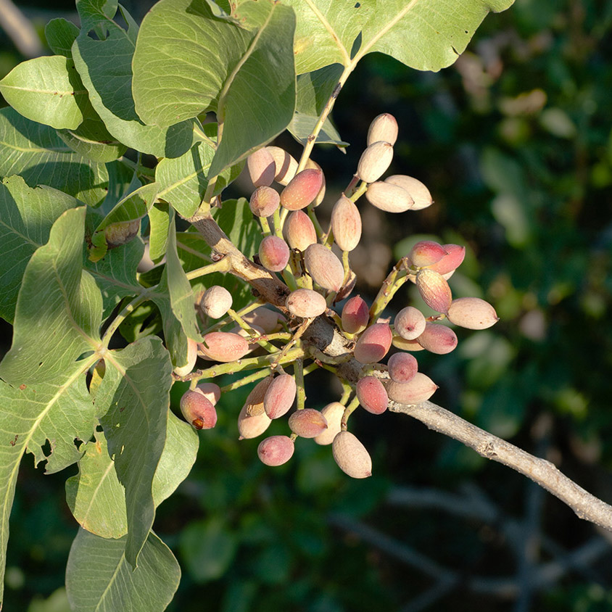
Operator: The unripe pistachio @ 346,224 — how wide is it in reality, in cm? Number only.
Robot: 1.0
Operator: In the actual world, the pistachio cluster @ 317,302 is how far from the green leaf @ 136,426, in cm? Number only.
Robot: 6.9
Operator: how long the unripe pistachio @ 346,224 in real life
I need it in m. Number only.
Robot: 0.020
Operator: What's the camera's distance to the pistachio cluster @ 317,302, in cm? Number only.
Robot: 32.3
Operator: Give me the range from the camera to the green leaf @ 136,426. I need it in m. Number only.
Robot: 0.317
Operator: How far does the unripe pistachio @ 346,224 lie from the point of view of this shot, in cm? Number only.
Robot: 34.6
